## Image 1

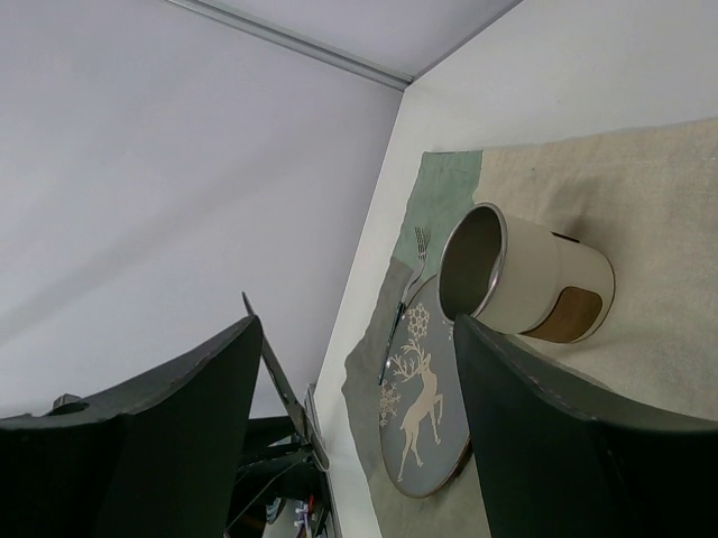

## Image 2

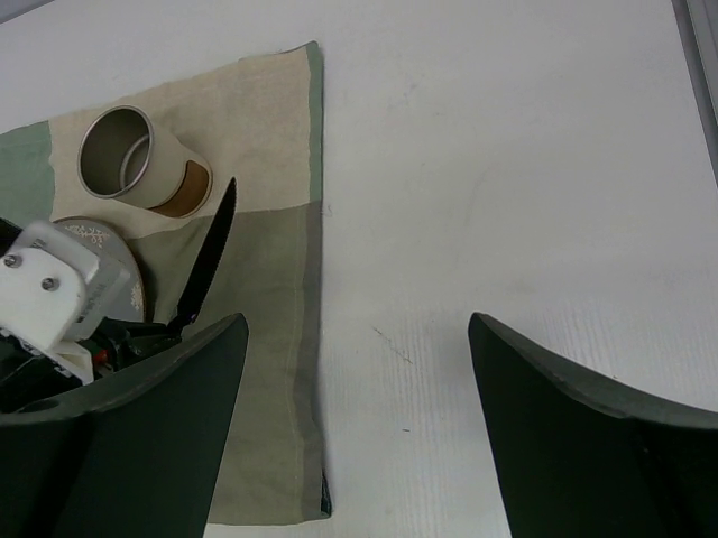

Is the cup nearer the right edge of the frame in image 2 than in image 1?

no

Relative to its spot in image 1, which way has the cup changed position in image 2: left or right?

left

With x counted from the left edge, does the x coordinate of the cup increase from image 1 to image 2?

no

